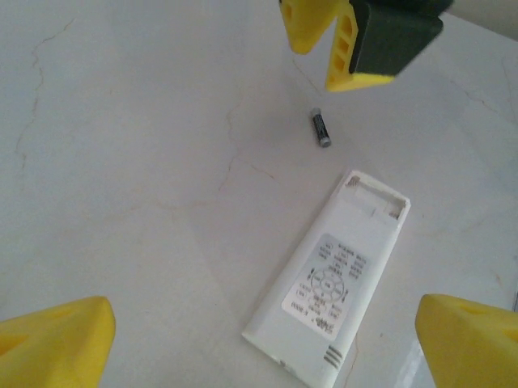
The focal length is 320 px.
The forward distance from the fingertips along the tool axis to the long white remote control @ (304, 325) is 5.9 centimetres.
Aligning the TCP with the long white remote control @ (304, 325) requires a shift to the right.
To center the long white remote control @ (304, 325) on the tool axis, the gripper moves 2.3 centimetres to the right and 7.2 centimetres down.
